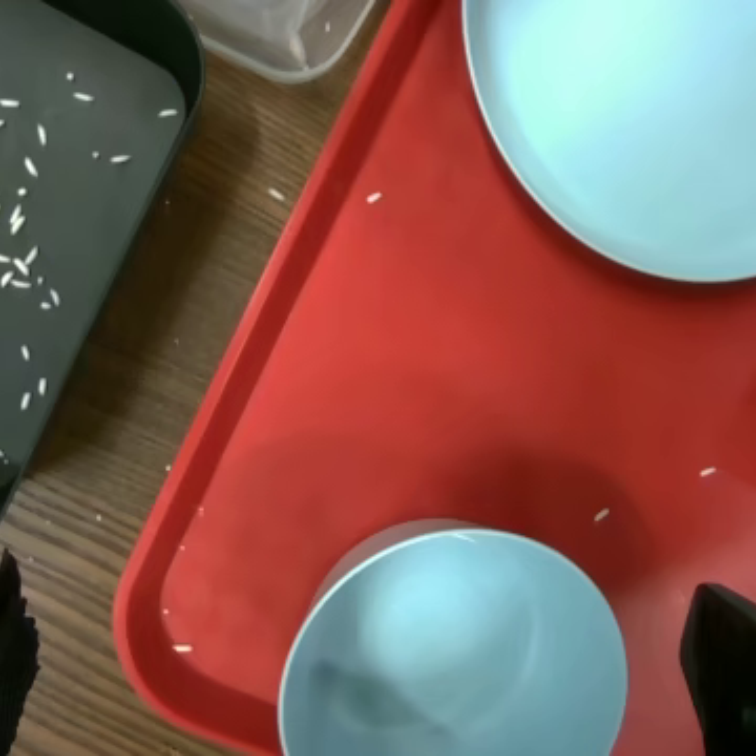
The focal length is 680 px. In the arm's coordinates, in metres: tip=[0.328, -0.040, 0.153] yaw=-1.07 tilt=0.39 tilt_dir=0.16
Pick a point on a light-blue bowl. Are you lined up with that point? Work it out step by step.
Light-blue bowl: at (708, 122)
Where the gripper would land: (296, 431)
Offset right in the image ~ 0.157 m
Offset up in the image ~ 0.119 m
Image right, in the arm's axes = (cos(yaw), sin(yaw)) = (cos(-1.07), sin(-1.07)) = (0.480, -0.877)
Image up, in the arm's axes = (-sin(yaw), cos(yaw)) = (0.877, 0.480)
Move = offset right * image right + offset up * image up = 0.157 * (0.480, -0.877) + 0.119 * (0.877, 0.480) = (0.180, -0.081) m
Goal = tip + move = (0.328, -0.040) + (0.180, -0.081) = (0.508, -0.121) m
Distance to move = sqrt(0.180**2 + (-0.081)**2) = 0.197 m
Lined up (within 0.02 m)? 0.197 >= 0.02, so no
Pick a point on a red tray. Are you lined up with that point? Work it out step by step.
Red tray: at (509, 387)
Where the gripper would land: (296, 431)
Offset right in the image ~ 0.082 m
Offset up in the image ~ 0.017 m
Image right, in the arm's axes = (cos(yaw), sin(yaw)) = (cos(-1.07), sin(-1.07)) = (0.480, -0.877)
Image up, in the arm's axes = (-sin(yaw), cos(yaw)) = (0.877, 0.480)
Move = offset right * image right + offset up * image up = 0.082 * (0.480, -0.877) + 0.017 * (0.877, 0.480) = (0.054, -0.064) m
Goal = tip + move = (0.328, -0.040) + (0.054, -0.064) = (0.382, -0.104) m
Distance to move = sqrt(0.054**2 + (-0.064)**2) = 0.084 m
Lined up (within 0.02 m)? 0.084 >= 0.02, so no
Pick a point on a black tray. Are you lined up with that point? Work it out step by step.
Black tray: at (127, 43)
Where the gripper would land: (296, 431)
Offset right in the image ~ -0.058 m
Offset up in the image ~ 0.136 m
Image right, in the arm's axes = (cos(yaw), sin(yaw)) = (cos(-1.07), sin(-1.07)) = (0.480, -0.877)
Image up, in the arm's axes = (-sin(yaw), cos(yaw)) = (0.877, 0.480)
Move = offset right * image right + offset up * image up = -0.058 * (0.480, -0.877) + 0.136 * (0.877, 0.480) = (0.091, 0.116) m
Goal = tip + move = (0.328, -0.040) + (0.091, 0.116) = (0.419, 0.076) m
Distance to move = sqrt(0.091**2 + 0.116**2) = 0.147 m
Lined up (within 0.02 m)? 0.147 >= 0.02, so no
